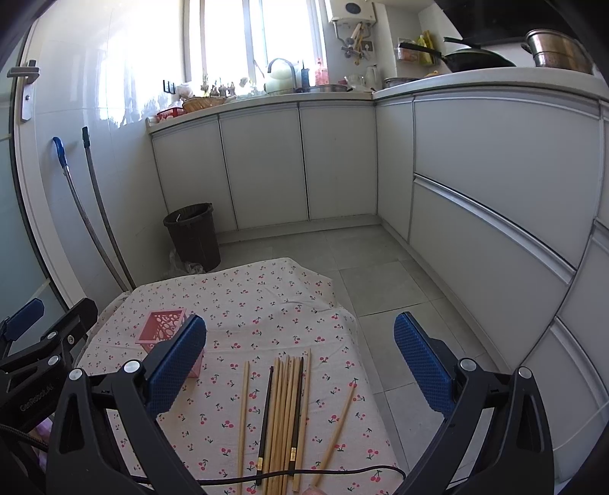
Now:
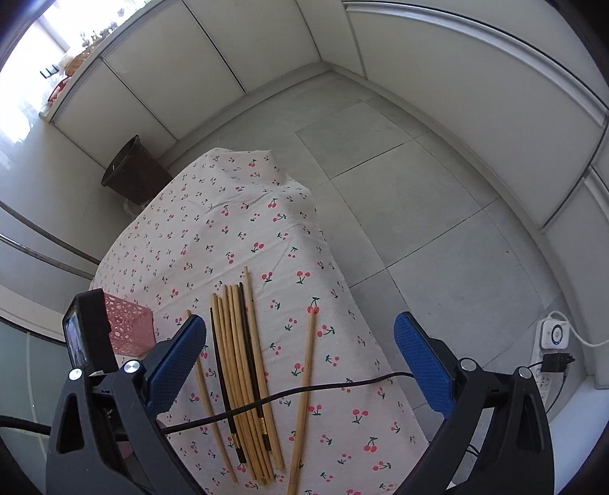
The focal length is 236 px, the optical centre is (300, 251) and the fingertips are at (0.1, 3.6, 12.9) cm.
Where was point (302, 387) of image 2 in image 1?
[334, 431]
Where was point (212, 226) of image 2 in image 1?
[285, 314]
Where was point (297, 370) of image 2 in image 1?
[333, 419]
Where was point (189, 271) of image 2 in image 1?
[257, 336]
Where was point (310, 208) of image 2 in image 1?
[354, 330]
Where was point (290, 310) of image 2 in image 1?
[336, 382]
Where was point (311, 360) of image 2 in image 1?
[345, 414]
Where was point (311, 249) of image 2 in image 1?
[355, 352]
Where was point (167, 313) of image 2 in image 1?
[222, 357]
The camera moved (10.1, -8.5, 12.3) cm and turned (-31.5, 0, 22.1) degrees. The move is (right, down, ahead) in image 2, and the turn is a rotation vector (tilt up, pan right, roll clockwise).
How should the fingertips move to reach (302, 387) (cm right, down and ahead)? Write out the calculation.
Same point in image 1: (334, 431)
Lens distortion: too large to triangulate
Depth by eye ≈ 20.2 cm
Right of the camera ≈ 0.2 cm
Down from the camera ≈ 13.1 cm
Offset = (right, down, depth) - fingertips = (0.2, 13.1, 20.2) - (0.1, 3.6, 12.9) = (0.1, 9.5, 7.3) cm
Would the fingertips close on that exact spot? no
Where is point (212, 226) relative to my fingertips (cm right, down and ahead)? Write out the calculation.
Same point in image 1: (285, 314)
Lens distortion: too large to triangulate
Depth by eye ≈ 32.7 cm
Right of the camera ≈ -12.9 cm
Down from the camera ≈ -3.7 cm
Offset = (right, down, depth) - fingertips = (-12.9, -3.7, 32.7) - (0.1, 3.6, 12.9) = (-13.0, -7.3, 19.8) cm
Would the fingertips close on that exact spot? no
